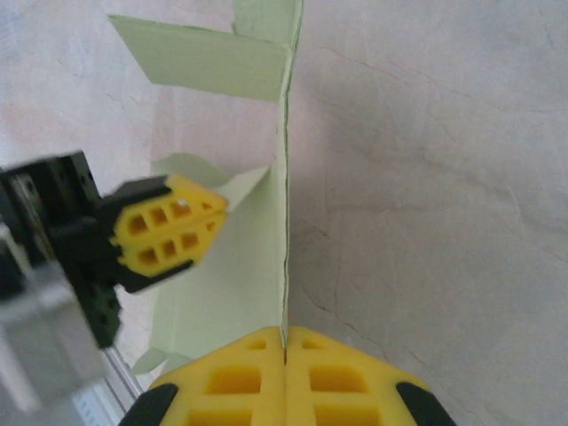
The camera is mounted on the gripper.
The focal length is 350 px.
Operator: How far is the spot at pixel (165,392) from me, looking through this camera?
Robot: Its depth is about 6.1 cm.
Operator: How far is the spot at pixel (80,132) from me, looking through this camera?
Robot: Its depth is about 40.3 cm.
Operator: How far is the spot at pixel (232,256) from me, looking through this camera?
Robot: Its depth is about 26.1 cm.
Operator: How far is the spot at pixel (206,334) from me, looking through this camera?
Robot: Its depth is about 28.8 cm.
